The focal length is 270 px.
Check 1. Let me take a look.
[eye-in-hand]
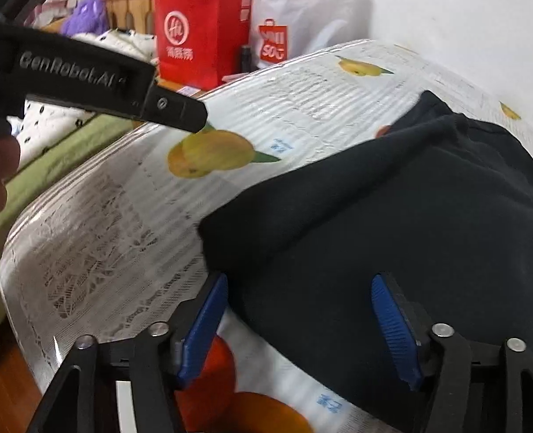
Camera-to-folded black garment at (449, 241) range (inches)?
roughly 5.4 inches
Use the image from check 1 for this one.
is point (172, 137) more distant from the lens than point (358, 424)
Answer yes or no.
yes
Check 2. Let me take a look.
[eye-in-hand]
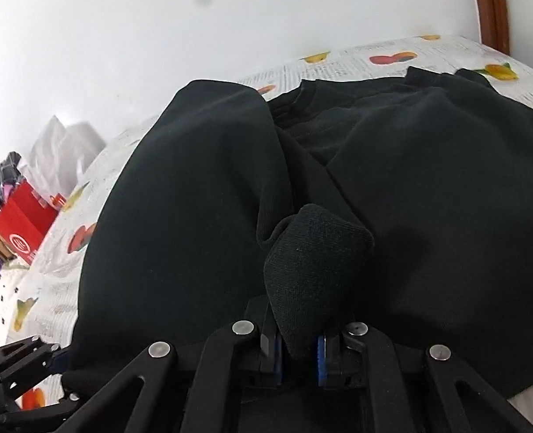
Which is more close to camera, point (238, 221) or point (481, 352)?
point (481, 352)
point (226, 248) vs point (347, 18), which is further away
point (347, 18)
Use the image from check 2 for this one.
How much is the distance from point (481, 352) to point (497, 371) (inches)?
roughly 0.5 inches
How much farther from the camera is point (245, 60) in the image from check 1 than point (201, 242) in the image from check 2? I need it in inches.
15.8 inches
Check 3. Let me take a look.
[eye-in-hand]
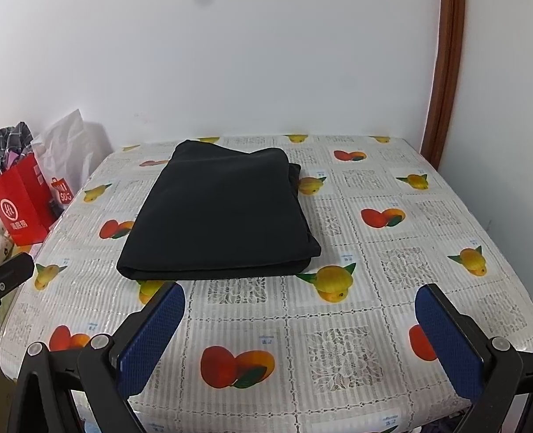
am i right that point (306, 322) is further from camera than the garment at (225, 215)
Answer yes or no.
no
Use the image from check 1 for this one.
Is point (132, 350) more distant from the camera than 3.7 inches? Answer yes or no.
no
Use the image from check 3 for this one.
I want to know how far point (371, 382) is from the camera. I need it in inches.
roughly 9.4 inches
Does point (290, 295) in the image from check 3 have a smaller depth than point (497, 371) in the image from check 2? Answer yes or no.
no
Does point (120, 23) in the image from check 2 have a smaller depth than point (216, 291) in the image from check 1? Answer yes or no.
no
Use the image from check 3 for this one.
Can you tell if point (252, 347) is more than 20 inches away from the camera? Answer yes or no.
no
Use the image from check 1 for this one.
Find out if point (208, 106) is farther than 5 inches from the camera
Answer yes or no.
yes
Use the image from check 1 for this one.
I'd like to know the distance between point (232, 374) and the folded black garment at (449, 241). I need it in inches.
roughly 5.5 inches
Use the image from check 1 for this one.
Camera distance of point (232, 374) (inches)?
roughly 4.1 inches
